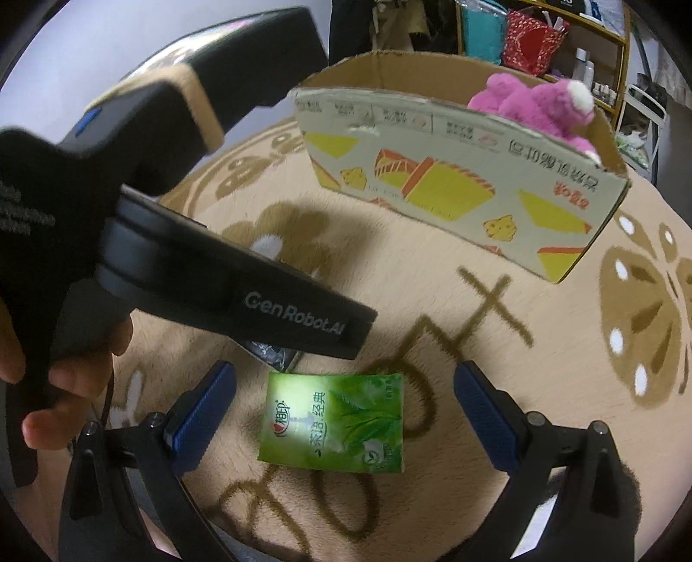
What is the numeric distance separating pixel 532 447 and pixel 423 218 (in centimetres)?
18.9

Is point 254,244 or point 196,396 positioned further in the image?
point 254,244

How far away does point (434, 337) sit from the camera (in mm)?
165

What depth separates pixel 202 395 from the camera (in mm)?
79

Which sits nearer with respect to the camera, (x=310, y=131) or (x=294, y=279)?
(x=294, y=279)

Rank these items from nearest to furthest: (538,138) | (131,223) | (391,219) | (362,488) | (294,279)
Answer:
(131,223) → (294,279) → (538,138) → (362,488) → (391,219)

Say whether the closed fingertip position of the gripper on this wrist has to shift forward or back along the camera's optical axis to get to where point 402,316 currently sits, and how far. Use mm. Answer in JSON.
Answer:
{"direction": "forward", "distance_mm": 47}

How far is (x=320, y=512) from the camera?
0.380 feet

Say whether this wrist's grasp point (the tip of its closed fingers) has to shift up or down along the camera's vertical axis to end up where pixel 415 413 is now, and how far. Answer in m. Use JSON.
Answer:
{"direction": "down", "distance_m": 0.039}

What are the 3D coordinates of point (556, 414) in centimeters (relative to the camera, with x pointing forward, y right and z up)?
(11.9, 13.9, -8.4)

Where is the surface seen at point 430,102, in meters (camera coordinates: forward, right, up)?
(0.118, 0.048, 0.103)

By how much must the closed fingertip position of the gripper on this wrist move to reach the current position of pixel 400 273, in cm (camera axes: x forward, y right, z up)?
(6.4, 4.0, 4.7)

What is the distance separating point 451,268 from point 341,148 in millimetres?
129

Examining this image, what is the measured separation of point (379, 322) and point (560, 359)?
13.6cm

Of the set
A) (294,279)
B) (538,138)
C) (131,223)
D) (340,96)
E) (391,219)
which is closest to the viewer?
(131,223)

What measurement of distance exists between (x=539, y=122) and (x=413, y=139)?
83 mm

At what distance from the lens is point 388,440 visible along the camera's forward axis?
11.4 cm

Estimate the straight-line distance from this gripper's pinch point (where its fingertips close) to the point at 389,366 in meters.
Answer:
0.04

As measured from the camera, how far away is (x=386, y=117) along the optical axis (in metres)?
0.14

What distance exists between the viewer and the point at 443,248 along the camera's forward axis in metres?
0.20

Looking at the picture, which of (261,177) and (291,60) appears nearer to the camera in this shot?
(291,60)

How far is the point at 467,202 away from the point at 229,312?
168mm

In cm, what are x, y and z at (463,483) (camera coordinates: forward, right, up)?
(11.3, 6.9, -11.5)

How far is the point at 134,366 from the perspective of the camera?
0.600ft

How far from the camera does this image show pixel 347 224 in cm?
22.7

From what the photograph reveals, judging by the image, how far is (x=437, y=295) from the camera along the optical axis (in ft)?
0.59

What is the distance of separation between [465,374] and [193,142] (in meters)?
0.12
